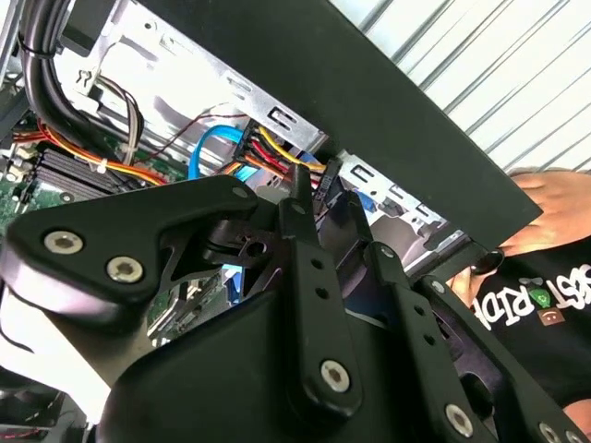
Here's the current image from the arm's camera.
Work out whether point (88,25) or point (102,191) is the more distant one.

point (102,191)

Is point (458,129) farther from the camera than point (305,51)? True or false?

true

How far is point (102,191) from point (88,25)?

244 mm

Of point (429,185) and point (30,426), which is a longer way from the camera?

point (30,426)

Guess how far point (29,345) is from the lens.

72 mm

